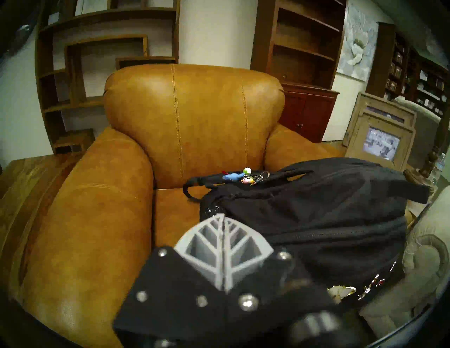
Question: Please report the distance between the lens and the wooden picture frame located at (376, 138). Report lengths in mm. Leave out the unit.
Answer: 686

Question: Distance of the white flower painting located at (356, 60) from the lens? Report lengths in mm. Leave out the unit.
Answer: 1939

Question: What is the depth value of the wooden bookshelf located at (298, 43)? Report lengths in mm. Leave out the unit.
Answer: 1614

